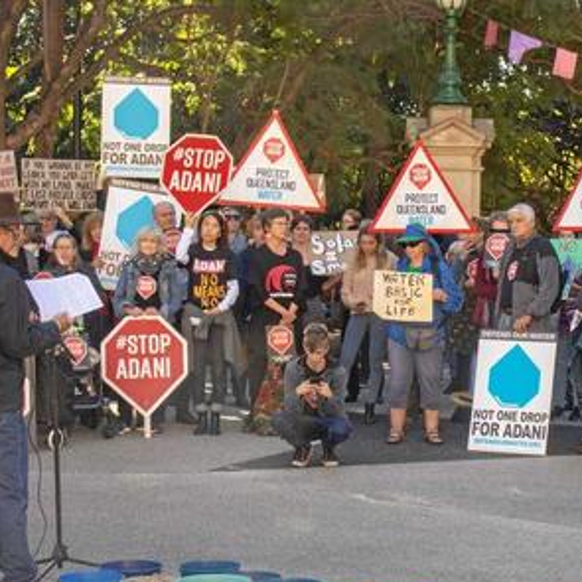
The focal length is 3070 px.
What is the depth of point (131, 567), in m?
14.73
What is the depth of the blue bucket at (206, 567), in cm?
1446.0
